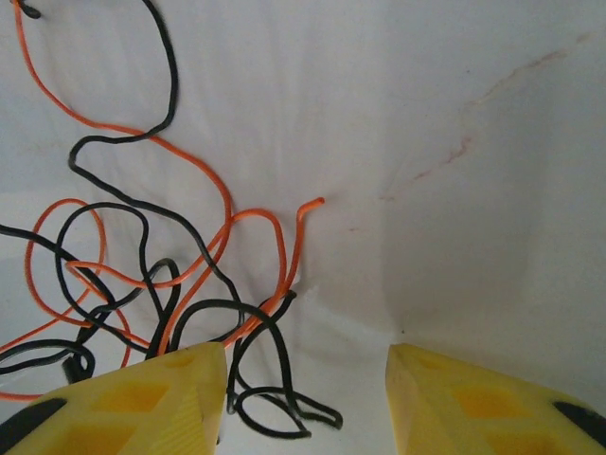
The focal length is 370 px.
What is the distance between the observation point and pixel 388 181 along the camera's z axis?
8.6 centimetres

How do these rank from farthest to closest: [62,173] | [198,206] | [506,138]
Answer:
1. [62,173]
2. [198,206]
3. [506,138]

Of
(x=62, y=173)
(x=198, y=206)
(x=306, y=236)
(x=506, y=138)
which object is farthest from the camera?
(x=62, y=173)

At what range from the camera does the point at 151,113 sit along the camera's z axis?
12.4 cm

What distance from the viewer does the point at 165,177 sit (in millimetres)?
128

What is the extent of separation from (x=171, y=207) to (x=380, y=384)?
3.46 inches

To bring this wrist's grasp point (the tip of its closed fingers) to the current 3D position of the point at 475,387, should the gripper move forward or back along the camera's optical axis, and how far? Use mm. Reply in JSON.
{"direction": "back", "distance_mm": 23}

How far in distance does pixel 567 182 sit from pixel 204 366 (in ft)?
0.261

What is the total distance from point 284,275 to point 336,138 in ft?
0.134

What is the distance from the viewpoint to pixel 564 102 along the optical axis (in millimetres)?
66

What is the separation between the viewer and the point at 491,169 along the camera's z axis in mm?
74

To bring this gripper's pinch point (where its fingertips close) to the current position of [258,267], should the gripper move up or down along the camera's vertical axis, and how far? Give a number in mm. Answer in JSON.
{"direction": "up", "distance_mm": 21}

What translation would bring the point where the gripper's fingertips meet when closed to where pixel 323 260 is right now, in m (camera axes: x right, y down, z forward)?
(0.005, -0.025, 0.007)

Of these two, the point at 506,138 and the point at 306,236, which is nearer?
the point at 506,138

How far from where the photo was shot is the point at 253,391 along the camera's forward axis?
125 millimetres

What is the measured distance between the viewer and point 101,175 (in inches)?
5.84

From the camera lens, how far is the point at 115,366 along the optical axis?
180 millimetres

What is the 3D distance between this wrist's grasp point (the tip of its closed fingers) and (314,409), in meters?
0.032

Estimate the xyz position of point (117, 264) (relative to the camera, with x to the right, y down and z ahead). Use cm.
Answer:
(-7.8, 1.6, 15.7)

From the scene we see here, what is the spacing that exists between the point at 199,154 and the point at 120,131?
0.040 m

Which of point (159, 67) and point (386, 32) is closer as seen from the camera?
point (386, 32)

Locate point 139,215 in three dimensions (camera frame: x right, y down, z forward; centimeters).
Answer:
(-6.0, -0.4, 13.8)

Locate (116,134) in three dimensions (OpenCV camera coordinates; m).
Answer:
(-0.068, -0.035, 0.137)

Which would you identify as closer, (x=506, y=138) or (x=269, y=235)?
(x=506, y=138)

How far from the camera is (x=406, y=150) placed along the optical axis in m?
0.082

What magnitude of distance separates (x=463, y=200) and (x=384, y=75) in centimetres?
3.2

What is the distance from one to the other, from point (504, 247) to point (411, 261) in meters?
0.020
